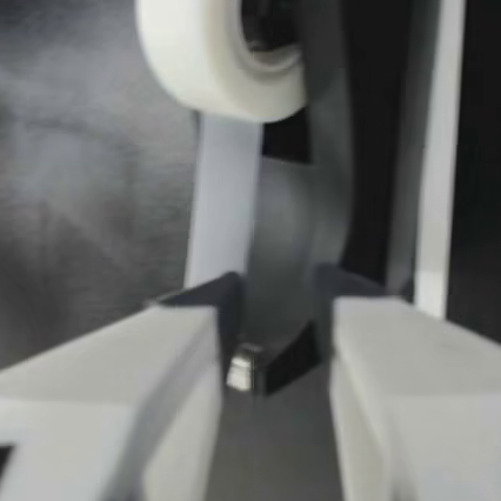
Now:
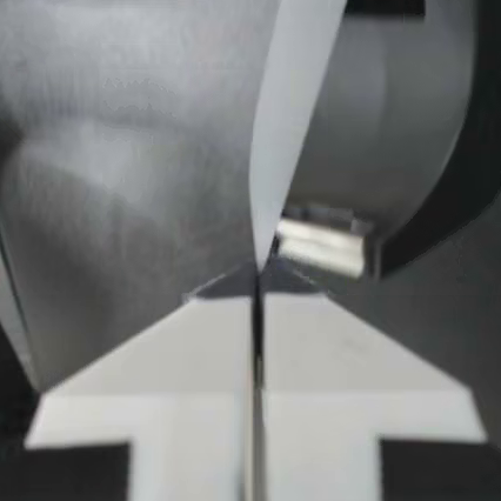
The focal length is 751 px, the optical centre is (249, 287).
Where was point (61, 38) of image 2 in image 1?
[10, 107]
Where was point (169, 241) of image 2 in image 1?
[105, 303]
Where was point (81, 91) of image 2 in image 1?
[27, 157]
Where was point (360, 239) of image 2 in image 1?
[249, 358]
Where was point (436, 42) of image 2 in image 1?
[322, 190]
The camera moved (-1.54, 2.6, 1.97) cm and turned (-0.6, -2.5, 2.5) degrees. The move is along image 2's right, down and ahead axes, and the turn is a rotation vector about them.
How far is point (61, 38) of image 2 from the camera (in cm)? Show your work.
In image 1: (10, 107)
Lens distortion: small
Without the rotation = (10, 107) rotated by (0.6, 2.5, -2.5) degrees = (37, 111)
Parallax in y = 111 − 38 = 73 px
Pixels from centre = 111 − 287 = -176 px
Depth = (focal length × move down − pixels from centre × move ahead) / parallax = (751 × 2.6 − (-176) × 1.97) / 73 = (1952.6 − (-346.72)) / 73 = 2299.32 / 73 = 31.5 cm
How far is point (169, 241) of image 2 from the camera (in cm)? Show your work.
In image 1: (105, 303)
Lens distortion: small
Without the rotation = (105, 303) rotated by (0.6, 2.5, -2.5) degrees = (139, 301)
Parallax in y = 301 − 241 = 60 px
Pixels from centre = 301 − 287 = 14 px
Depth = (focal length × move down − pixels from centre × move ahead) / parallax = (751 × 2.6 − 14 × 1.97) / 60 = (1952.6 − 27.58) / 60 = 1925.02 / 60 = 32.1 cm
